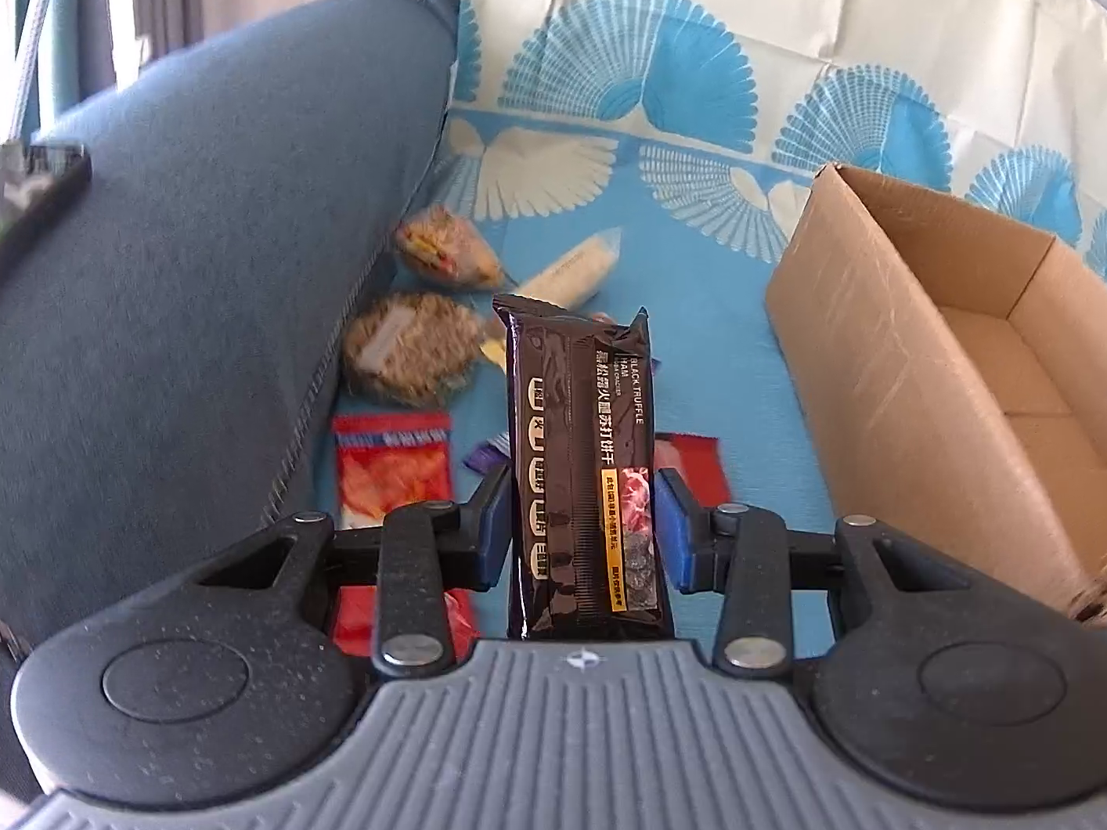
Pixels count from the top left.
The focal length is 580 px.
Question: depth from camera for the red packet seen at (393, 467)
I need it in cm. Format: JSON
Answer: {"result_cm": 27.5}

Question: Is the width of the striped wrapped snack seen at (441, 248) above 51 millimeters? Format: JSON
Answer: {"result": true}

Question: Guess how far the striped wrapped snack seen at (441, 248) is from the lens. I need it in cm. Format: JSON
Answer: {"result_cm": 35.5}

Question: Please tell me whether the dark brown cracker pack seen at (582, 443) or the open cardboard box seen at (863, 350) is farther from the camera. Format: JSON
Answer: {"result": "open cardboard box"}

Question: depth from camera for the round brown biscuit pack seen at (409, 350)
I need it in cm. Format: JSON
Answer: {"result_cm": 32.0}

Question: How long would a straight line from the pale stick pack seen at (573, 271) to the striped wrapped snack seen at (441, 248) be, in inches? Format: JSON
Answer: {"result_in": 3.4}

